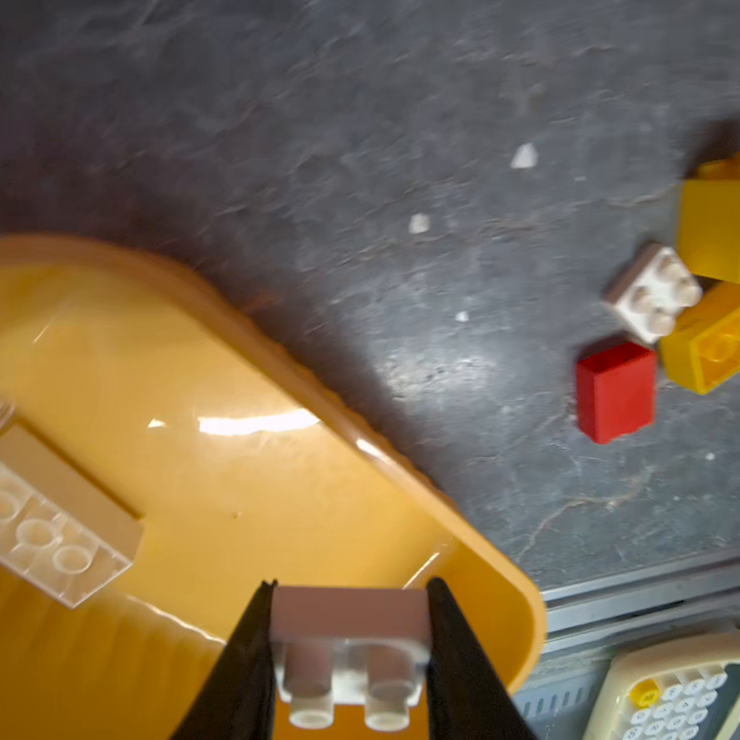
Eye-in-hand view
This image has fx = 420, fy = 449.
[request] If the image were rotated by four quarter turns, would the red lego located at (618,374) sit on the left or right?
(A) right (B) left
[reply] A
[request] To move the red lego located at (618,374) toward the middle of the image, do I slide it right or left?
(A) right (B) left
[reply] B
